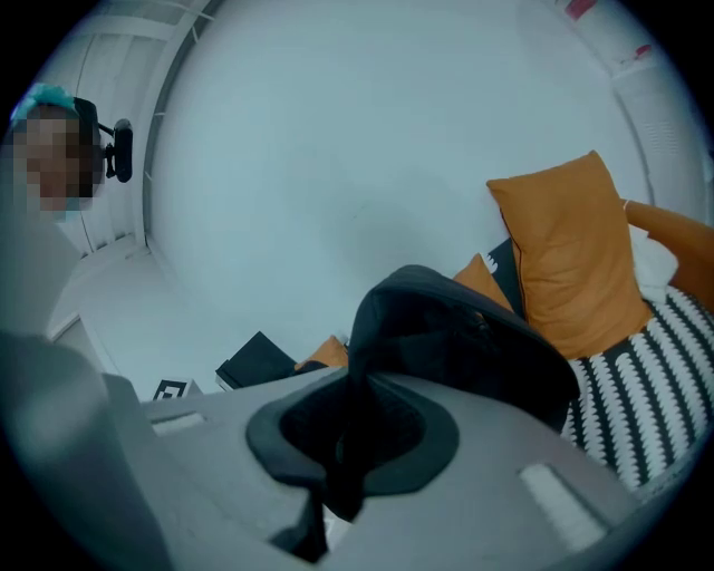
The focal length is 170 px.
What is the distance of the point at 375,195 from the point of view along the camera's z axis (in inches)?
19.53

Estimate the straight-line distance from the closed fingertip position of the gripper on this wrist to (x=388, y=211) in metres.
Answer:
0.50

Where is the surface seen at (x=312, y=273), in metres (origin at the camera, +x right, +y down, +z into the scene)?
(-0.194, -0.042, 0.708)

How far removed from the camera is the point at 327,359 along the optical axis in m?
0.76

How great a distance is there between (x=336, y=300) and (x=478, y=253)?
0.56 m

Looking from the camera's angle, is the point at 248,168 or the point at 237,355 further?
the point at 237,355

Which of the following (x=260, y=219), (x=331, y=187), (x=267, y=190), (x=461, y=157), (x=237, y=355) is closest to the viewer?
(x=461, y=157)

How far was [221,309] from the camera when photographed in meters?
1.14

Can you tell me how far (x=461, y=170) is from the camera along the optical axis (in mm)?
385

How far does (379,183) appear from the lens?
0.47m

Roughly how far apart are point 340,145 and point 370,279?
47.7 centimetres

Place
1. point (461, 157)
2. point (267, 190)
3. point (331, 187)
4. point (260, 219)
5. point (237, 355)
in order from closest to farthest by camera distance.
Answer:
1. point (461, 157)
2. point (331, 187)
3. point (267, 190)
4. point (260, 219)
5. point (237, 355)

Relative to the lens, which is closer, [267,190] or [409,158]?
[409,158]

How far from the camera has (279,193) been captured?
575 millimetres

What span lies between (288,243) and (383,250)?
0.40 metres

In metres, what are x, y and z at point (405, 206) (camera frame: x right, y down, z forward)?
(0.147, -0.238, 0.486)

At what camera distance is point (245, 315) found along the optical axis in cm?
103.8

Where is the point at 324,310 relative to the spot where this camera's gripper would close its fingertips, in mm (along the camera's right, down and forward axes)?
(-156, 77, 686)

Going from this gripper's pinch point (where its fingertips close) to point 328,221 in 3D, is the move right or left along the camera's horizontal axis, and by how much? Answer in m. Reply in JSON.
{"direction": "left", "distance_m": 0.099}

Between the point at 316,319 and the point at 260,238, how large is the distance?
479mm

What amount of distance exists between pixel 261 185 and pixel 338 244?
0.41 metres

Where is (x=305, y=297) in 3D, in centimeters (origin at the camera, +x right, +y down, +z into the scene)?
(-25.3, 6.5, 78.5)

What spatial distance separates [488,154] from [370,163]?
1.149ft

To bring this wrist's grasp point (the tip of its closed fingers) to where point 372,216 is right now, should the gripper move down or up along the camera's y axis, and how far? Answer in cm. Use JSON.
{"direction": "up", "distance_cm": 27.3}

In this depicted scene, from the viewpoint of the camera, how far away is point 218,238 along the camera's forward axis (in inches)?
30.98

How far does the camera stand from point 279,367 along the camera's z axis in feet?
3.35

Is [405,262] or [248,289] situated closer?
[405,262]
